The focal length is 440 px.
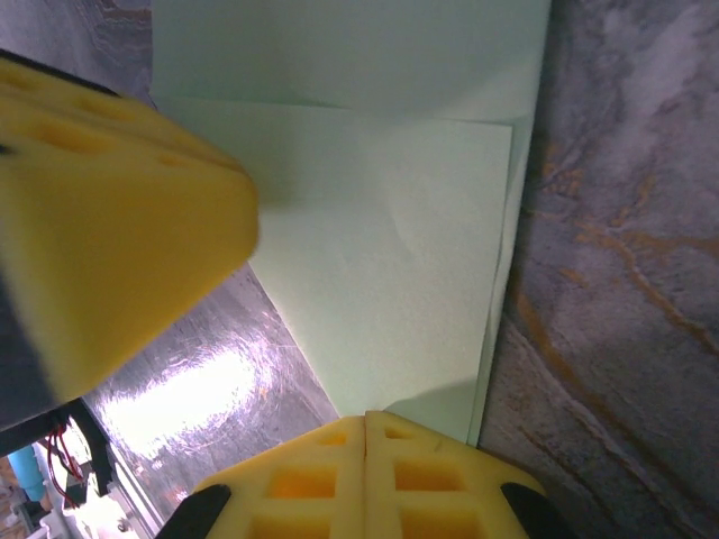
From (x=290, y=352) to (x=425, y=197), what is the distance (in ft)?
0.19

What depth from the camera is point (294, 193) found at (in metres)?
0.09

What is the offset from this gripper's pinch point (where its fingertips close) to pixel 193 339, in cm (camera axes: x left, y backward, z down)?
(5.8, -5.5, -1.2)

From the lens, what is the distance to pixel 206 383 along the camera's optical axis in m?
0.15

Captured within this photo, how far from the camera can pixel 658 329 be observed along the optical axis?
52mm

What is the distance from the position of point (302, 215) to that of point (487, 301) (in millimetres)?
41

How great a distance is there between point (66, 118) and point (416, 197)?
54 mm

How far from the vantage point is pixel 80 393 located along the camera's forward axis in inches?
2.47

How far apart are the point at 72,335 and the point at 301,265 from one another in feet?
0.15

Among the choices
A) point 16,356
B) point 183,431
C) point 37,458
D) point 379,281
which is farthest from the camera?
point 37,458

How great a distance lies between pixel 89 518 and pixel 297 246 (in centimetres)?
52.4

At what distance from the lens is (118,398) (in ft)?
0.80

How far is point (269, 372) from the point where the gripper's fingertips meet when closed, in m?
0.04

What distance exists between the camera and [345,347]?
0.09 metres

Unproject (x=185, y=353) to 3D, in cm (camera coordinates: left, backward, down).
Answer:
(6.3, -15.7, 3.0)

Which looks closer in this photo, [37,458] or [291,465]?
[291,465]

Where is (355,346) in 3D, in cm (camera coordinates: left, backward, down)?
(0.1, -9.0, 1.6)

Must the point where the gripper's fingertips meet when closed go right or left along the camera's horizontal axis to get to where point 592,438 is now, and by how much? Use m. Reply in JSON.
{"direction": "right", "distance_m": 0.032}

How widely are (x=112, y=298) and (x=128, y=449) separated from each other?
10.01 inches

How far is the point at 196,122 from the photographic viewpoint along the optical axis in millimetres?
108

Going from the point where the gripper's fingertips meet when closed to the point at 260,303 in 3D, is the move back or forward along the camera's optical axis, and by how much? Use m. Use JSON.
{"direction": "forward", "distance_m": 0.019}

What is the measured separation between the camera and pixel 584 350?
0.06 m

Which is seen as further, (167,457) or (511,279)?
(167,457)

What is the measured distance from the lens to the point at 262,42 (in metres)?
0.08

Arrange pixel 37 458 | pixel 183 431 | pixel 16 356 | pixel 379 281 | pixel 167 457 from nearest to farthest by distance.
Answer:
pixel 16 356 < pixel 379 281 < pixel 183 431 < pixel 167 457 < pixel 37 458

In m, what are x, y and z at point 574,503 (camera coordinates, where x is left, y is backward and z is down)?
(-0.033, -0.066, 0.036)
